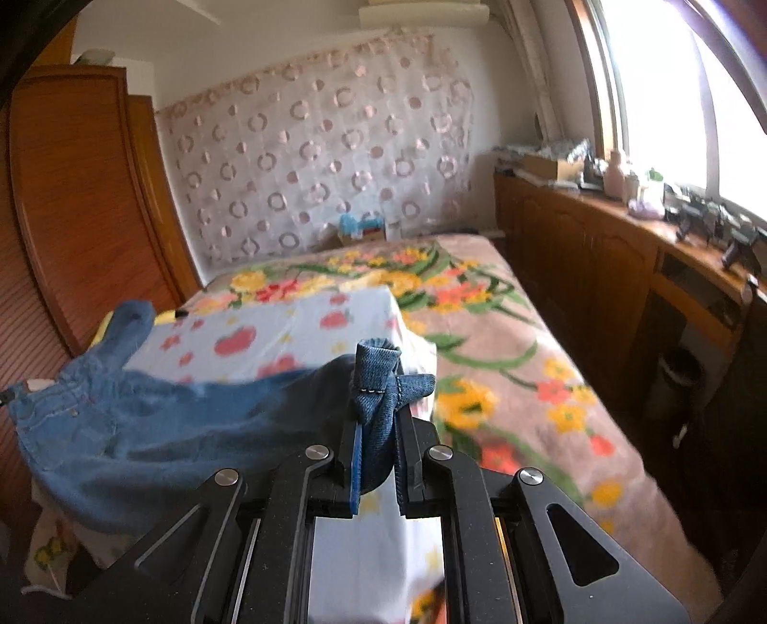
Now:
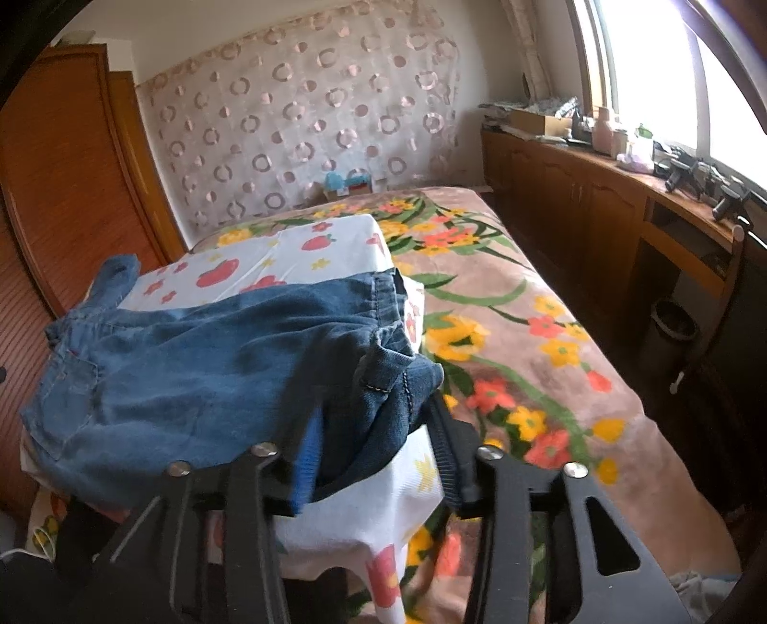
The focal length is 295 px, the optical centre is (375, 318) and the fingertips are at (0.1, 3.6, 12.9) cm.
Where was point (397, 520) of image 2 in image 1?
[407, 600]
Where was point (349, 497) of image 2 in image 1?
[371, 583]
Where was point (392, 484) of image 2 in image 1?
[406, 572]
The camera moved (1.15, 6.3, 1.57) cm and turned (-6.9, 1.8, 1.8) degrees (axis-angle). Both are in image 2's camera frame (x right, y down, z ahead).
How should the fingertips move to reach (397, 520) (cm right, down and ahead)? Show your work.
Match in image 1: (407, 600)
Lens distortion: too large to triangulate
Estimated depth ≈ 14.5 cm
Right of the camera ≈ 1.3 cm
Down from the camera ≈ 12.0 cm
From the fingertips = (right, down, depth) - fingertips = (1.3, 12.0, 14.5) - (0.1, 3.6, 12.9) = (1.2, 8.4, 1.6) cm
Between the fingers? no
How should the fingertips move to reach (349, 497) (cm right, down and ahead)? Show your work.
Match in image 1: (371, 583)
Lens distortion: too large to triangulate
Estimated depth ≈ 14.3 cm
Right of the camera ≈ -1.4 cm
Down from the camera ≈ 10.1 cm
From the fingertips = (right, down, depth) - fingertips = (-1.4, 10.1, 14.3) - (0.1, 3.6, 12.9) = (-1.5, 6.5, 1.4) cm
Between the fingers? no
